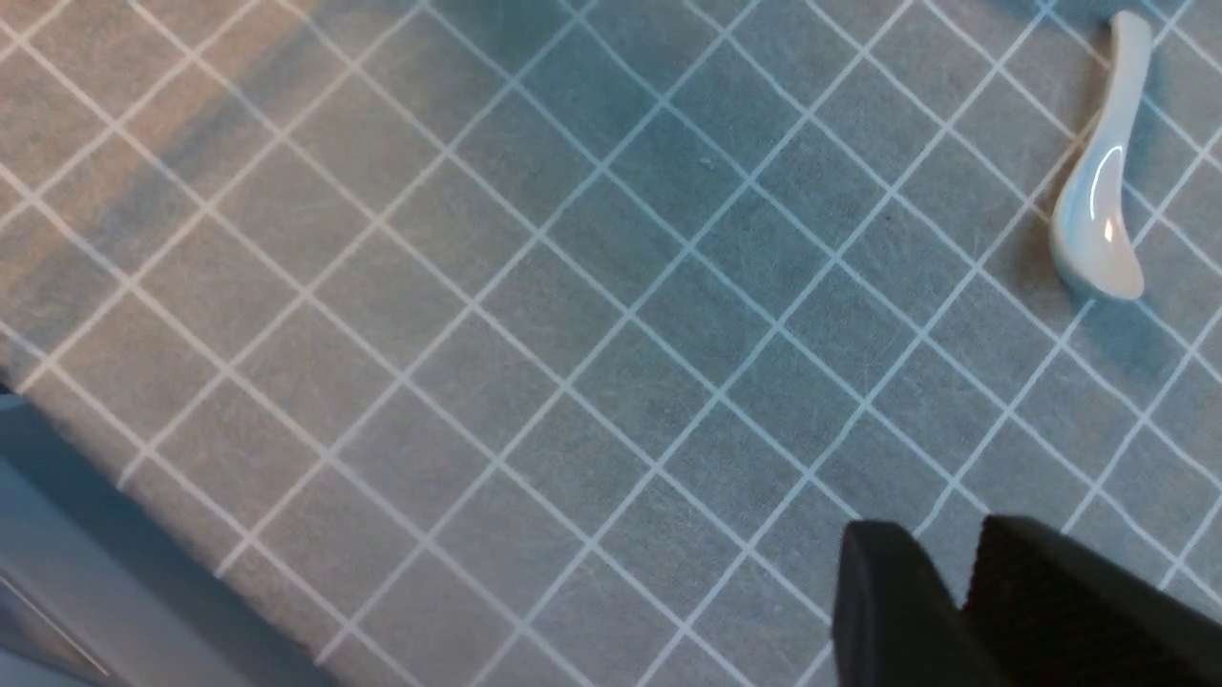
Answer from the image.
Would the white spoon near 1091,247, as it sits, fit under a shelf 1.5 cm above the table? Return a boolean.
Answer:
false
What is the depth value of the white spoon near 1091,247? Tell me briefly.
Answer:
The depth of the white spoon near 1091,247 is 35.5 cm.
